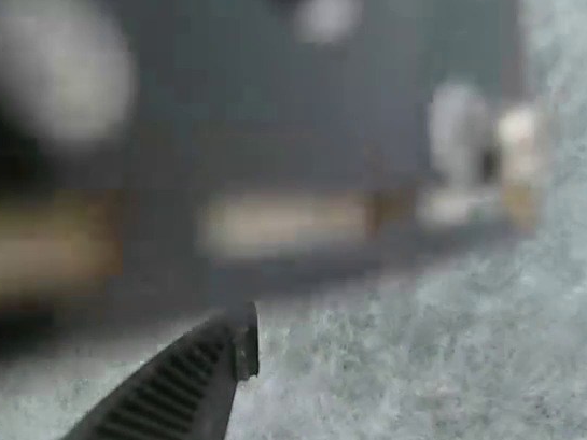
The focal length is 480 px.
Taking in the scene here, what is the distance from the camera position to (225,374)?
0.107m

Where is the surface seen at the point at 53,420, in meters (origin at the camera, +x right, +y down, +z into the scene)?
(-0.068, 0.057, 0.137)

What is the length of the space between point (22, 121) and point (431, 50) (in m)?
0.105

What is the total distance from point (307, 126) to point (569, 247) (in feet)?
0.282

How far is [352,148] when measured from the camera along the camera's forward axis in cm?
13.2

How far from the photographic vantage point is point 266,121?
0.128 metres

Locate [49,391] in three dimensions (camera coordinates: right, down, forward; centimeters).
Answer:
(-6.8, 4.8, 13.5)

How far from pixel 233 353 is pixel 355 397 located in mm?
53

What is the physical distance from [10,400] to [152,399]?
0.237 ft

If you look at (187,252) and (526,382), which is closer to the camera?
(187,252)

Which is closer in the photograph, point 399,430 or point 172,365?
point 172,365

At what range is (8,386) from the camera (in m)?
0.133

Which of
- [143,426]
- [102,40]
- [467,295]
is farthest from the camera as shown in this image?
[467,295]

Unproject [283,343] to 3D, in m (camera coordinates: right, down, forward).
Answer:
(-0.003, 0.036, 0.141)

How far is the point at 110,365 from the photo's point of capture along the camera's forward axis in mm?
135

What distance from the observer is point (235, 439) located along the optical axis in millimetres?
145

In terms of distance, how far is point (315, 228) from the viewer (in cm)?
13.1

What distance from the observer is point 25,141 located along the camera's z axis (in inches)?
4.64

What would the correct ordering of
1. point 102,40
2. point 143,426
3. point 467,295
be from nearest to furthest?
point 143,426, point 102,40, point 467,295

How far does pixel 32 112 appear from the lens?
116 millimetres

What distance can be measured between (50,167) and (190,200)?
0.034 metres

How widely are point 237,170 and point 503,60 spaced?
0.078 meters

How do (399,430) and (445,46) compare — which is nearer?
(445,46)
